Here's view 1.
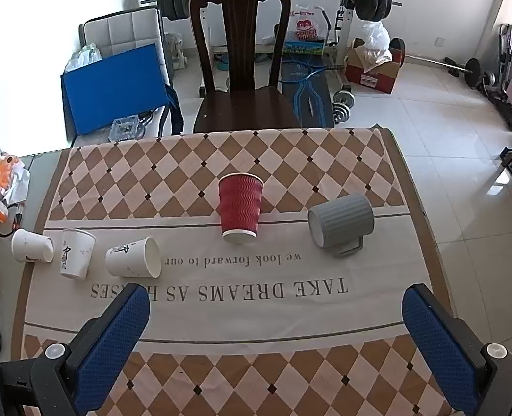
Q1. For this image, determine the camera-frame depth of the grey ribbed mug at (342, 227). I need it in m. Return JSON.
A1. {"estimate_m": 0.508}

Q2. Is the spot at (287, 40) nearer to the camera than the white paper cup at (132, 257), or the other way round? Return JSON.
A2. {"estimate": "white paper cup at (132, 257)"}

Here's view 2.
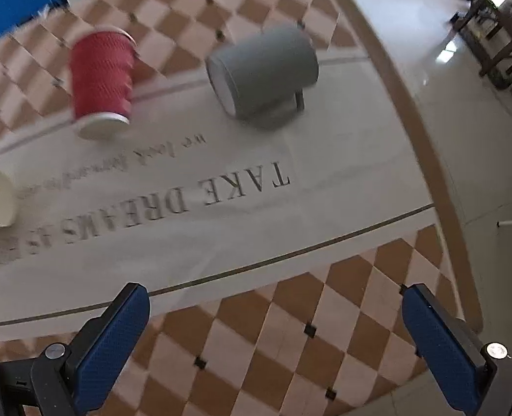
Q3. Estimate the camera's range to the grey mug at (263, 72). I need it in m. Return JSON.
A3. {"estimate_m": 0.277}

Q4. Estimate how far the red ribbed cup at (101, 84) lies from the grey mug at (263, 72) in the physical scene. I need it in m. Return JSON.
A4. {"estimate_m": 0.173}

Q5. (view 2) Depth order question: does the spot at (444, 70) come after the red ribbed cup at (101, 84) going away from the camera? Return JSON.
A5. {"estimate": true}

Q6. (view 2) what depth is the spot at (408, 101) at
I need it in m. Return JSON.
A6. {"estimate_m": 0.372}

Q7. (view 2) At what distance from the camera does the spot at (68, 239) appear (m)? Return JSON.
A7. {"estimate_m": 0.298}

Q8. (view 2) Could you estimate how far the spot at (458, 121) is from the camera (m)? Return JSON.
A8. {"estimate_m": 1.239}

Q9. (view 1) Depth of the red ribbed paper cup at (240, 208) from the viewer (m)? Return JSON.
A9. {"estimate_m": 0.540}

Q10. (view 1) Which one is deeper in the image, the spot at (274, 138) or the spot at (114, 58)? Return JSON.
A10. {"estimate": "spot at (114, 58)"}

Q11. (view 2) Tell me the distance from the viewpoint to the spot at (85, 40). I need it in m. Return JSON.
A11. {"estimate_m": 0.263}

